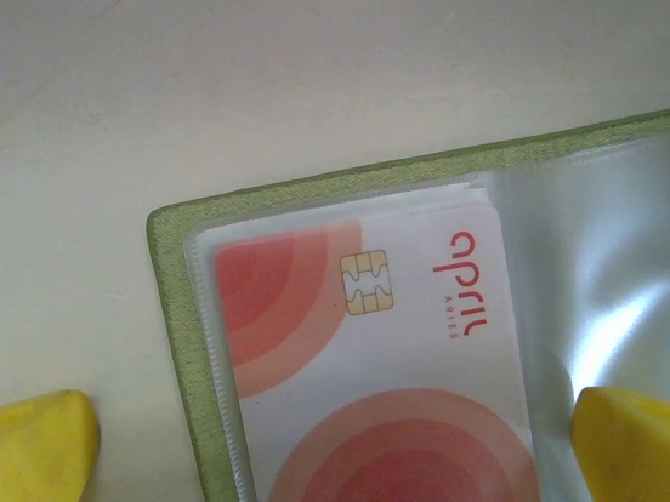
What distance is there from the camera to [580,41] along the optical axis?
0.104m

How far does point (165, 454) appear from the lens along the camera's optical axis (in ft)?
0.320

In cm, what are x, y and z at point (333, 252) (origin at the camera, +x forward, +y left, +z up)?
(9.4, 0.0, 0.0)

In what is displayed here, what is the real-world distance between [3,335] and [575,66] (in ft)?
0.434

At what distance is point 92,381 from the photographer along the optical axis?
95mm

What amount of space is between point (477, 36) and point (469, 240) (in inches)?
1.74

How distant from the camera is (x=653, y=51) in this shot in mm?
106

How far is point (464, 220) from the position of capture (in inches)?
3.81

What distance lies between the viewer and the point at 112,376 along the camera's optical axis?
0.313ft

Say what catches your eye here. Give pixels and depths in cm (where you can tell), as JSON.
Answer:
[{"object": "card", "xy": [382, 358], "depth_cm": 9.6}, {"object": "clear pocket", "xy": [613, 275]}]

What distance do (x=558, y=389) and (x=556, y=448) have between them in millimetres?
12

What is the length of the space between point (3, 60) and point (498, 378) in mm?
117

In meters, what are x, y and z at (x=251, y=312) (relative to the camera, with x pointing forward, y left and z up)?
(0.093, 0.016, -0.012)

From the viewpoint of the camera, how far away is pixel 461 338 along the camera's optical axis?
0.098m

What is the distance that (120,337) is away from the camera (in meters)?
0.095
